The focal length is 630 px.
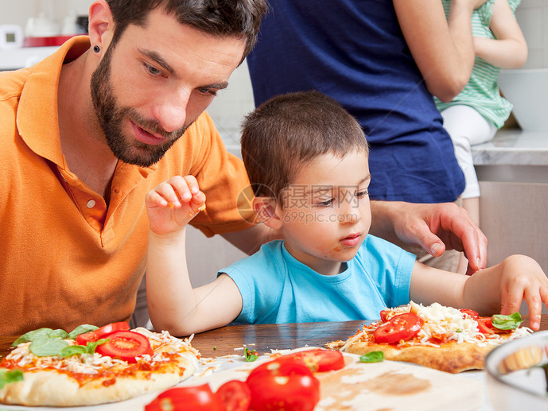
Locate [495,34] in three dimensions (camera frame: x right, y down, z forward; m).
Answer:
(0.66, -0.51, 1.85)

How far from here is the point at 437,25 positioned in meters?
1.22

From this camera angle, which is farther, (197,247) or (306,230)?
(197,247)

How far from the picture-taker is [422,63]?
4.17ft

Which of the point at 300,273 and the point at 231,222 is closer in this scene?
the point at 300,273

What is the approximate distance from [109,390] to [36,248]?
45cm

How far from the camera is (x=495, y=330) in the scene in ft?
2.52

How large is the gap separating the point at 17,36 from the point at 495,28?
2.34 meters

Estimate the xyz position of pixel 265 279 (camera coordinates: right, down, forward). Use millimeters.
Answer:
(-14, 123, 1048)

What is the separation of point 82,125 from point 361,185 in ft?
1.61

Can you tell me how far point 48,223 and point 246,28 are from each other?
0.44 metres

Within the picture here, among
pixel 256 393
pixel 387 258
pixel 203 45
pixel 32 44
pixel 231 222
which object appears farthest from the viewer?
pixel 32 44

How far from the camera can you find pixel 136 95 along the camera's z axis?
970 mm

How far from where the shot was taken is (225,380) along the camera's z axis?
658 millimetres

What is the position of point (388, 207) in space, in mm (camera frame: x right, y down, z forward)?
(228, 5, 1246)

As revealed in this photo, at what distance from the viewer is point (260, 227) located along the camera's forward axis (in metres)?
1.37

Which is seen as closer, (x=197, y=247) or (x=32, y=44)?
(x=197, y=247)

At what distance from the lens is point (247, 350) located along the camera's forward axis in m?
0.79

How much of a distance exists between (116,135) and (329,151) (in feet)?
1.13

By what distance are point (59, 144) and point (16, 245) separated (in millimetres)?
176

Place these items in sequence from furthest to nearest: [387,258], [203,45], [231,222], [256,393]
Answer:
[231,222] → [387,258] → [203,45] → [256,393]

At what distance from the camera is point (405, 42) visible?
1262 millimetres

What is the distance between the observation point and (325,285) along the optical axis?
1.06m
